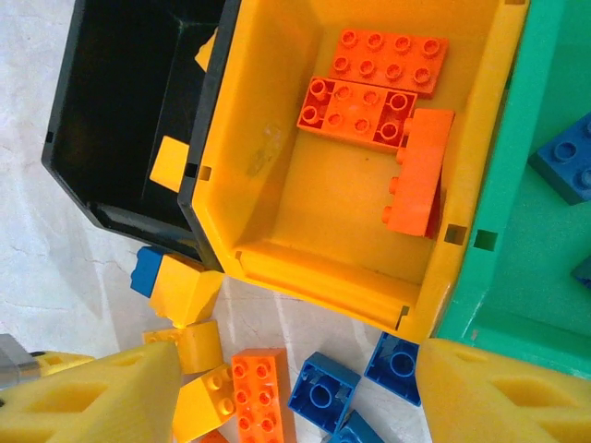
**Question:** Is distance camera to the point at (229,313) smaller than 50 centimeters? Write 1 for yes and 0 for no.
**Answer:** 1

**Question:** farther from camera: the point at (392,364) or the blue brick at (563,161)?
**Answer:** point at (392,364)

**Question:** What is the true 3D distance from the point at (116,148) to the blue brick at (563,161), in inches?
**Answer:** 10.6

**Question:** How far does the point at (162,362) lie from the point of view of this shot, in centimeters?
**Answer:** 8.3

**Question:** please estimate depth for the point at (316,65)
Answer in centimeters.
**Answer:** 23.5

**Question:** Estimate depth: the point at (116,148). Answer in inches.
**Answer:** 10.2

